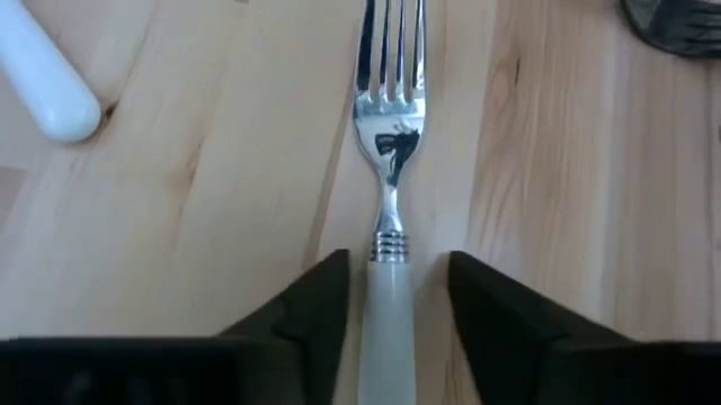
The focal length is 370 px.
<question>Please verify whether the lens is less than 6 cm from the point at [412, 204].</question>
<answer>No.</answer>
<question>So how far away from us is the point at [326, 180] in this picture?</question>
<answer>Roughly 9.0 cm.</answer>
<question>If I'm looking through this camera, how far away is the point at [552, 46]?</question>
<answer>Roughly 9.8 cm.</answer>
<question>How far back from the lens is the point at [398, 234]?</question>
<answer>Roughly 8.7 cm.</answer>
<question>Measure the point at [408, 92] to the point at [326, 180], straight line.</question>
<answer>Roughly 3.1 cm.</answer>
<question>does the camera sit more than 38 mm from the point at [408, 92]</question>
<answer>Yes.</answer>
